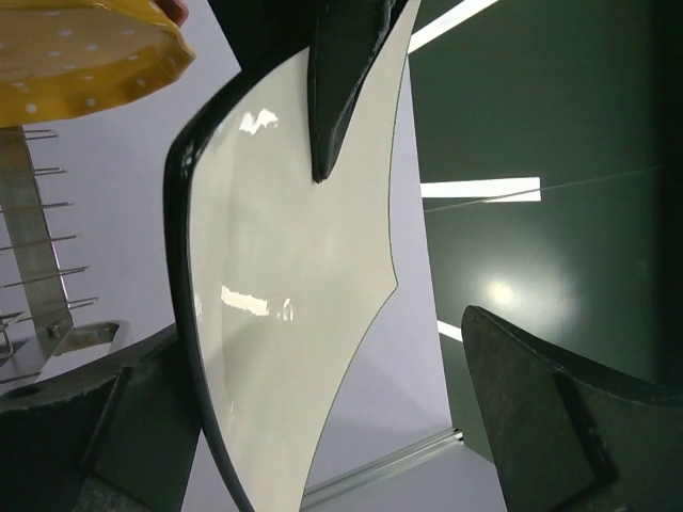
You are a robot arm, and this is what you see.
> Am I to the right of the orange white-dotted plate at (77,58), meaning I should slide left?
yes
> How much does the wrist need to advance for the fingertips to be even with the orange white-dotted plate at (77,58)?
19.5 centimeters
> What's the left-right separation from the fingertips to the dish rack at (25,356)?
left 23.9 centimeters
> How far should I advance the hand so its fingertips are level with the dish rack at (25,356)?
6.5 centimeters
